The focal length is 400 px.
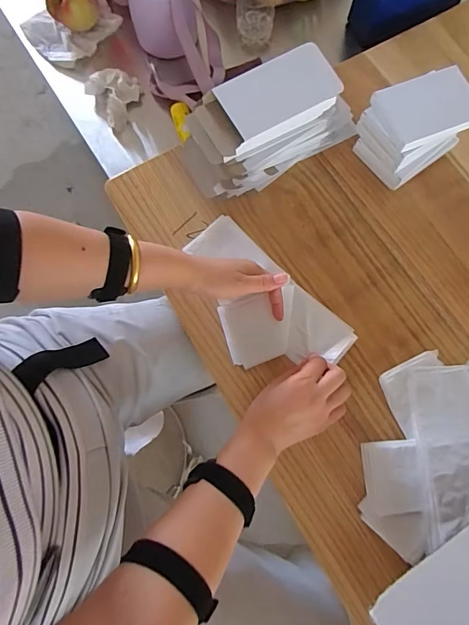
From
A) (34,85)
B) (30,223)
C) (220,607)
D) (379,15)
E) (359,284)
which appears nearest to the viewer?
(30,223)

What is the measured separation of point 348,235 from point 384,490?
0.341 m

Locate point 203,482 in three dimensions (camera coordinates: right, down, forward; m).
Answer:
(-0.029, 0.170, 0.421)

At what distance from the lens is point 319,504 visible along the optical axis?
50.5cm

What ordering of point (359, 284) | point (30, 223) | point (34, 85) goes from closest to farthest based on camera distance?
1. point (30, 223)
2. point (359, 284)
3. point (34, 85)

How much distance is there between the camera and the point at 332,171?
1.962 ft

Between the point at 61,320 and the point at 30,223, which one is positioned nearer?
the point at 30,223

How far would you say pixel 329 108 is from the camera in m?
0.529

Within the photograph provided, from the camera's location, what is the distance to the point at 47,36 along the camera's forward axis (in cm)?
74.0

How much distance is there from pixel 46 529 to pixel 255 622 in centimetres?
27.3

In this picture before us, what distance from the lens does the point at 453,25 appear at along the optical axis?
631mm

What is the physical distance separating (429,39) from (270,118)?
379 mm

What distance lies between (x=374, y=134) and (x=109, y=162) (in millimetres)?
420

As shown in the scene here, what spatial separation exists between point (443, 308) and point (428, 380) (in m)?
0.109

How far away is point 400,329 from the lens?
0.548m

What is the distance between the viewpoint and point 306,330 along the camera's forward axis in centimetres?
55.0

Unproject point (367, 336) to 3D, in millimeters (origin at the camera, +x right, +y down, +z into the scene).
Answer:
(187, 32, 549)

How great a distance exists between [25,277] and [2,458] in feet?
0.635

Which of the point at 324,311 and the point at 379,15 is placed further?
the point at 379,15

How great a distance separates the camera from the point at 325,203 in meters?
0.585

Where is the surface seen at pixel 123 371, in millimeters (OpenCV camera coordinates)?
(-138, 72, 530)

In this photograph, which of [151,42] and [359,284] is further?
[151,42]

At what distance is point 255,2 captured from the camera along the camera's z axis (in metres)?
0.677
